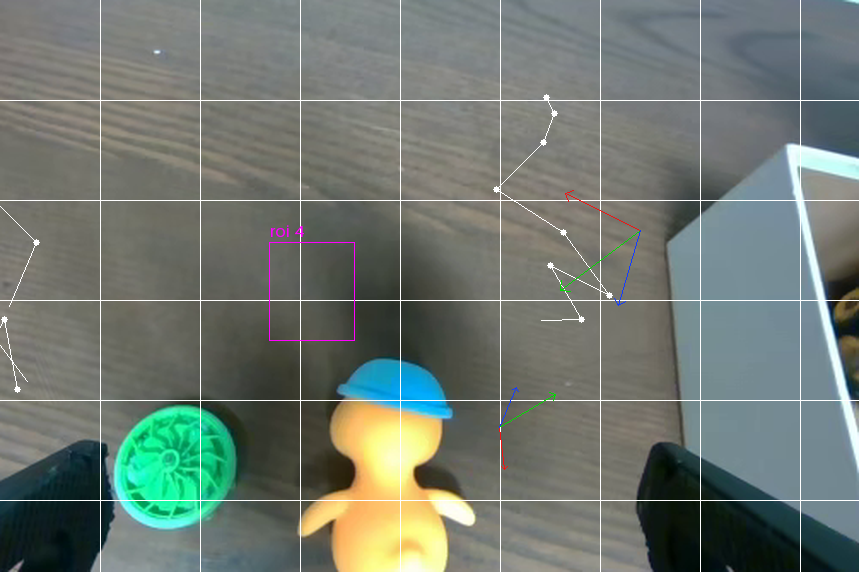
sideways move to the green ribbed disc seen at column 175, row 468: 83mm to the left
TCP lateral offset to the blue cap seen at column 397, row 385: 14mm to the right
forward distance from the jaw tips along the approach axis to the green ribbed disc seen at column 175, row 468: 109mm
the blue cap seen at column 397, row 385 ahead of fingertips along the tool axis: 132mm
